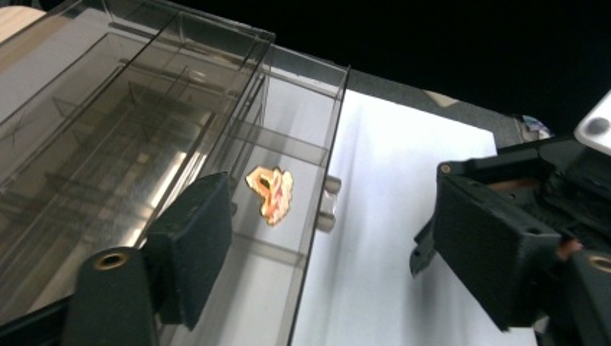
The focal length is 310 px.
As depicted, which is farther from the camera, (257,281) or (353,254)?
(353,254)

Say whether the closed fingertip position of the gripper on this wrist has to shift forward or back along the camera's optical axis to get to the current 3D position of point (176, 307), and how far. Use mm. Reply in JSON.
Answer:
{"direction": "back", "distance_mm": 41}

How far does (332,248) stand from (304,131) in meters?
0.124

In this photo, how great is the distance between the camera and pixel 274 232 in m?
0.252

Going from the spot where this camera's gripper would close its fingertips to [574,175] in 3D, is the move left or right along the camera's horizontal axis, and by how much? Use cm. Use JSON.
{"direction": "right", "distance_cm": 12.5}

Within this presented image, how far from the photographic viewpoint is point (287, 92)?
0.348 metres

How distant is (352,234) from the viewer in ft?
0.876

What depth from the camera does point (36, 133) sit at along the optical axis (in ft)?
0.667

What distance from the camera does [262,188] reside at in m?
0.178

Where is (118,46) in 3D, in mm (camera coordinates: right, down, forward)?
(-152, -103, 252)

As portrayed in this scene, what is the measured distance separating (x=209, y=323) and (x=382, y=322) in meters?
0.124

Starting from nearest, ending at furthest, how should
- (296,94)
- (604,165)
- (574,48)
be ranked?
(604,165) → (296,94) → (574,48)

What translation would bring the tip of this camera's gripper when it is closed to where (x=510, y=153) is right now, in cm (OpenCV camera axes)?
(10.9, -1.9, 6.7)

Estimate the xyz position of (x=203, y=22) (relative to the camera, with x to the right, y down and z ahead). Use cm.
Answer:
(-7.1, -10.6, 21.8)

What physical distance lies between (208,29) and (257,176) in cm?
11.8

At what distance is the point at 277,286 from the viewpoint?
230 mm

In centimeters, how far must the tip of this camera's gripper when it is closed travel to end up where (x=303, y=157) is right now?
9.3

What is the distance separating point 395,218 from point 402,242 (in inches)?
0.92

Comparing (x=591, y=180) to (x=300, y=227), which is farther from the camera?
(x=300, y=227)

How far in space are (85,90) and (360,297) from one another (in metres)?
0.262

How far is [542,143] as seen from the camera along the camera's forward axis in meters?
0.177

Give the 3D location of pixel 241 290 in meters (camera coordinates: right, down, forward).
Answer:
(-0.046, 0.084, 0.222)

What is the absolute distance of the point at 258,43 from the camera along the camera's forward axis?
218mm

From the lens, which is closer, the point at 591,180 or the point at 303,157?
the point at 591,180

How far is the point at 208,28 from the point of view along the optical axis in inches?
8.62

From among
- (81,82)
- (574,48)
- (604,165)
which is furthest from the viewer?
(574,48)

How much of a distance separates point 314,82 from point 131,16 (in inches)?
5.87
